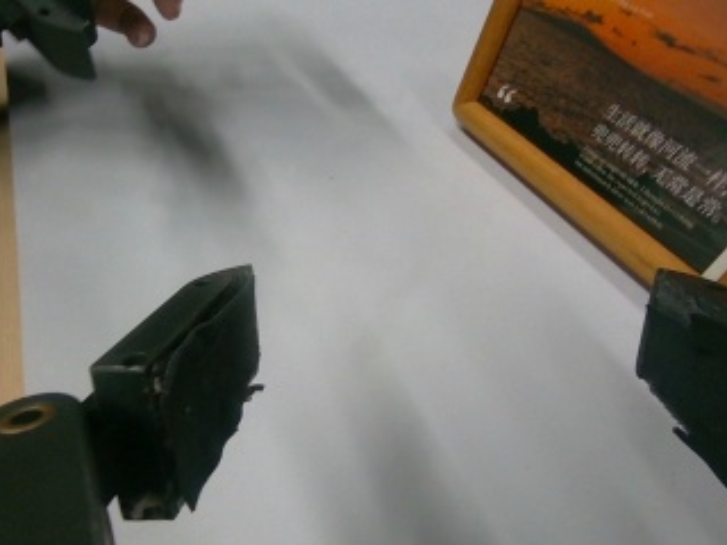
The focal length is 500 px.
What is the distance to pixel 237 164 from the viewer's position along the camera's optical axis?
0.275 metres

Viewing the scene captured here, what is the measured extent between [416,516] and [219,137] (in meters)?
0.233

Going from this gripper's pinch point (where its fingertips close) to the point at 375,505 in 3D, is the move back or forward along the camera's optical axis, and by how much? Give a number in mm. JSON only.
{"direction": "forward", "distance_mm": 43}

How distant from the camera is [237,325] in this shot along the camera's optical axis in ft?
0.281

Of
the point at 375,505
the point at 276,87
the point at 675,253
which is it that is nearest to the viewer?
the point at 375,505

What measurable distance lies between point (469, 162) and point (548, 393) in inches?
5.18

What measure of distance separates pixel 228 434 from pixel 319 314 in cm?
12.2

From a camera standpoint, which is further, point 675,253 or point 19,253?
point 19,253

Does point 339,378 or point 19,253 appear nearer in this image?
point 339,378

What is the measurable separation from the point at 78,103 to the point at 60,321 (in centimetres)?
18.6

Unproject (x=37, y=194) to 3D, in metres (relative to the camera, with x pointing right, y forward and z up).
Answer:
(-0.175, 0.278, 0.042)

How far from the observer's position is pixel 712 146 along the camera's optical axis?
16.3 centimetres

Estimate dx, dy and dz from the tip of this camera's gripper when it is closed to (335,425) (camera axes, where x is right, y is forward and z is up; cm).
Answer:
(-2.7, 6.1, -4.7)

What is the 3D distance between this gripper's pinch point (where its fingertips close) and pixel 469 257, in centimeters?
10.7

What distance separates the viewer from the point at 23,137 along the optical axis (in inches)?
12.47

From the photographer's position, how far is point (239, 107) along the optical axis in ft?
1.023

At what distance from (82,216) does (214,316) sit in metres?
0.221

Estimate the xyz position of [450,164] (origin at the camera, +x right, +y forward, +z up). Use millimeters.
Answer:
(46, 255, 56)

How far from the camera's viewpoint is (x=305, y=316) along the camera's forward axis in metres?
0.204

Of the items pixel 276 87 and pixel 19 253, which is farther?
pixel 276 87

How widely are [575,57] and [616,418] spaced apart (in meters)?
0.148

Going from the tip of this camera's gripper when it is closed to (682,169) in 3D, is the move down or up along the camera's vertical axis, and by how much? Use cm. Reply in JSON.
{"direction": "up", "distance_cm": 4.4}

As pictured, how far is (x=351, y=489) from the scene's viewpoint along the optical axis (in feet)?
0.520

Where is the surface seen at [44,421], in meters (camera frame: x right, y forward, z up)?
(-0.039, 0.064, -0.018)

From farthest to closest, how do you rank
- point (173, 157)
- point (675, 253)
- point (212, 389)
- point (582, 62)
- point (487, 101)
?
point (173, 157) > point (487, 101) > point (582, 62) > point (675, 253) > point (212, 389)

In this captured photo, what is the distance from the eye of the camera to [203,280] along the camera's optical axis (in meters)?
0.089

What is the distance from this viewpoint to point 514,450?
15.9 cm
